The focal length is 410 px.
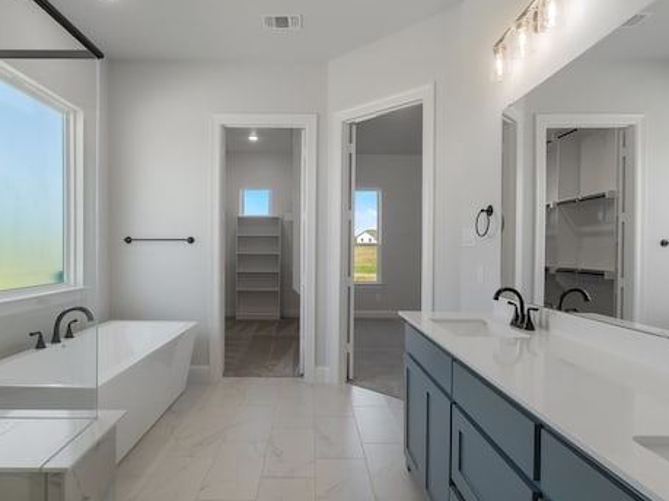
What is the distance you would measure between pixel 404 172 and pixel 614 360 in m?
5.86

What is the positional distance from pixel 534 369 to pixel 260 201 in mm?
6339

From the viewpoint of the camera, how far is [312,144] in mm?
3726

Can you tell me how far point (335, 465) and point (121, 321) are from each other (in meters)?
2.31

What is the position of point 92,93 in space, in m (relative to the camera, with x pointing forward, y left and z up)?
(2.84, 1.73, 1.12)

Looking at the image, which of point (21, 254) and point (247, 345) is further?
point (247, 345)

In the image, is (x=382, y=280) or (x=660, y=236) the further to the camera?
(x=382, y=280)

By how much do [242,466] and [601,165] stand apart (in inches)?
88.3

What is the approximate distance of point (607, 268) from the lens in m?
1.57

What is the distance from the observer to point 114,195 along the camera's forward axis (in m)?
3.62

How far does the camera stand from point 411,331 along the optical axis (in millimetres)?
2211

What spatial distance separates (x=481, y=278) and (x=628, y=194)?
3.84 feet

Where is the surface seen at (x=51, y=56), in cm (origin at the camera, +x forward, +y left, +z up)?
(222, 159, 109)

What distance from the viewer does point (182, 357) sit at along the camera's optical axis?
3.24 m

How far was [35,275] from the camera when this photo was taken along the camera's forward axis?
2.29 metres

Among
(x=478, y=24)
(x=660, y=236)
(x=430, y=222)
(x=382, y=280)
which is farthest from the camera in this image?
(x=382, y=280)

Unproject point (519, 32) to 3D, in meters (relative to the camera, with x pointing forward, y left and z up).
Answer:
(2.07, -0.88, 1.05)

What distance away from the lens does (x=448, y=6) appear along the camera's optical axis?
9.65ft

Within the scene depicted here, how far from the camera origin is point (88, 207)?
112 inches

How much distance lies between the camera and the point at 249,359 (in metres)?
4.44

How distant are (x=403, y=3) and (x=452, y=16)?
36cm

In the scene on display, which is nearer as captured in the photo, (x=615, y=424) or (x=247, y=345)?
(x=615, y=424)

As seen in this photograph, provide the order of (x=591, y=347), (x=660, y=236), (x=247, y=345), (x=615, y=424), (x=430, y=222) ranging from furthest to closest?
(x=247, y=345) → (x=430, y=222) → (x=591, y=347) → (x=660, y=236) → (x=615, y=424)
